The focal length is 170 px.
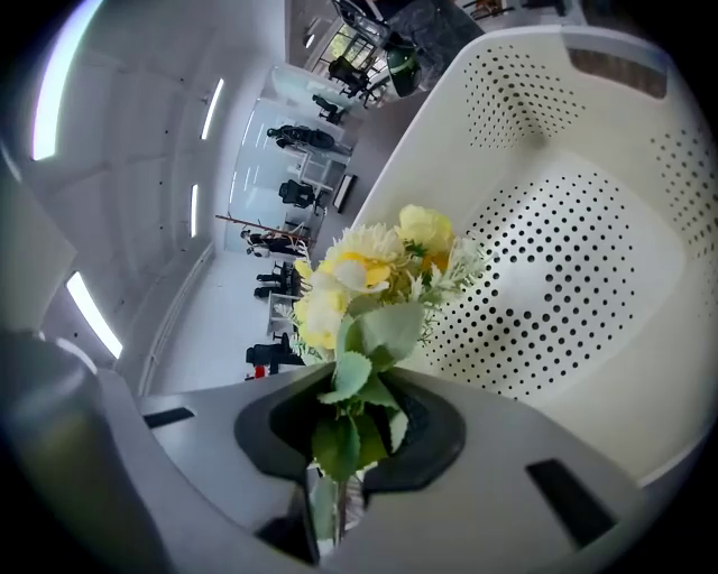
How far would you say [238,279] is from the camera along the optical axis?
4.158m

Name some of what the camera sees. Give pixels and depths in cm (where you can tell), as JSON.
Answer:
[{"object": "basket floor", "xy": [561, 281]}, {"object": "flowers", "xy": [376, 275], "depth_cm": 10.3}]

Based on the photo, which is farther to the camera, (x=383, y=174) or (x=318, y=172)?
(x=318, y=172)

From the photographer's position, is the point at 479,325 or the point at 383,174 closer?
the point at 383,174

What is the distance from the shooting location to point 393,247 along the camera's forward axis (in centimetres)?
10.8

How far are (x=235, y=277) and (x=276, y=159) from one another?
3.275 m

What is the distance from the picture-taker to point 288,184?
3077 millimetres

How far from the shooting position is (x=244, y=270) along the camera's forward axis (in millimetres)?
4452

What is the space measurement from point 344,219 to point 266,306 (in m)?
4.154

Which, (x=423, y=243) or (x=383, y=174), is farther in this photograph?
(x=383, y=174)

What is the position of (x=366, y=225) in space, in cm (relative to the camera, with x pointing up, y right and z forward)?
(6.4, 1.1, 18.6)

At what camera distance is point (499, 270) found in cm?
16.5

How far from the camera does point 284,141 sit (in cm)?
228.2

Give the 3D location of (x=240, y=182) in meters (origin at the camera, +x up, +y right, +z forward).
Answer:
(2.550, -2.935, 3.450)

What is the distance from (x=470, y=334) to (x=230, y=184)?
17.474ft

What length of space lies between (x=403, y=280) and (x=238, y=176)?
5.147m

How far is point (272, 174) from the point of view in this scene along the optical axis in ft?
11.586

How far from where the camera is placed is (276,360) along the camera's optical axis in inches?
10.65
